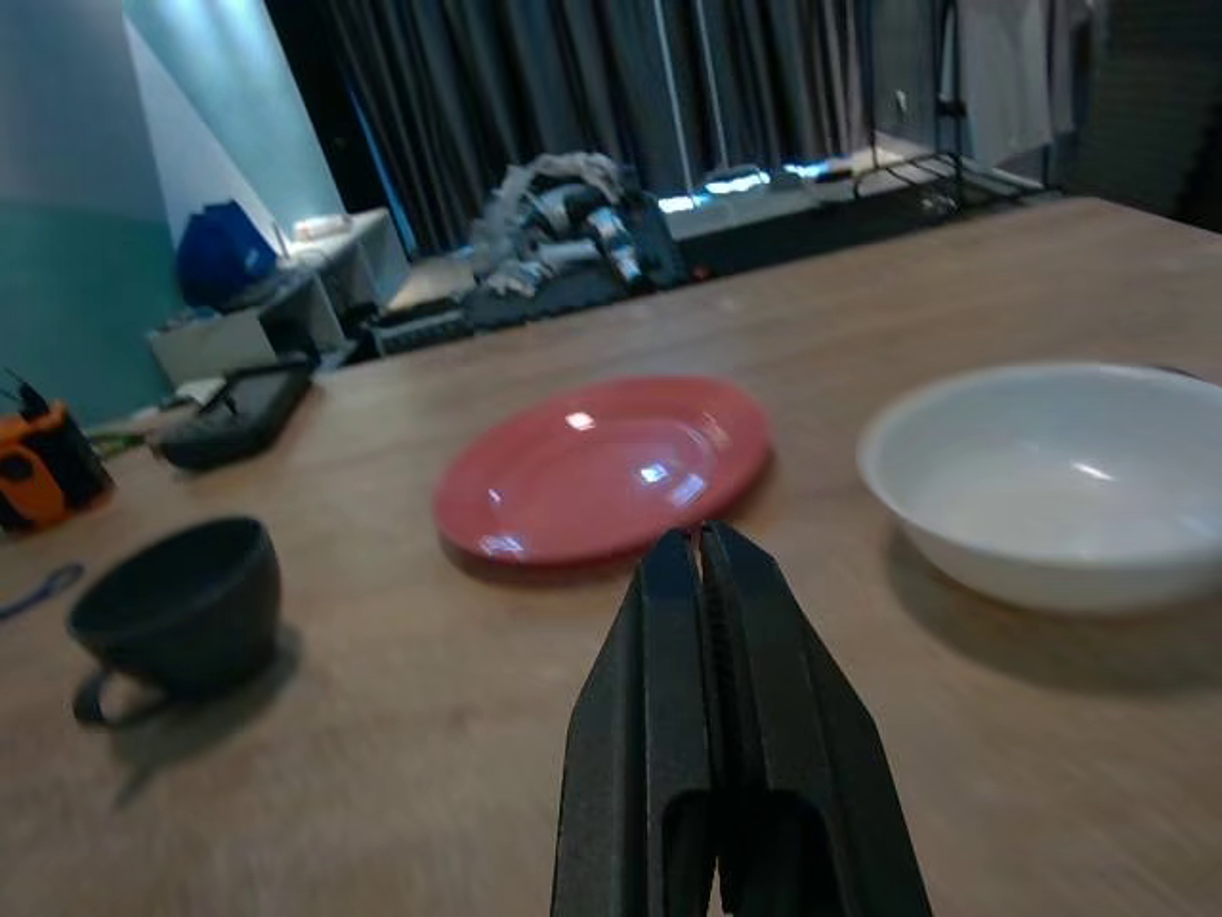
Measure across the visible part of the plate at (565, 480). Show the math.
Physical size ~ 20.6 cm
Edges: (436, 513), (767, 430)
Apparent size = sqrt((767 - 436)**2 + (513 - 430)**2) = 341 px
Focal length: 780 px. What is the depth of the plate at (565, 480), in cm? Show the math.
Depth = focal length * physical size / apparent size = 780 * 20.6 / 341 = 47.1 cm
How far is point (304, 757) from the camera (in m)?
0.337
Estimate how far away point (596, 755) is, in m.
0.071
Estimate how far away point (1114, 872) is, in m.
0.216
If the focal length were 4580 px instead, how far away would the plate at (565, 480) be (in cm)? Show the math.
Depth = focal length * physical size / apparent size = 4580 * 20.6 / 341 = 276.7 cm
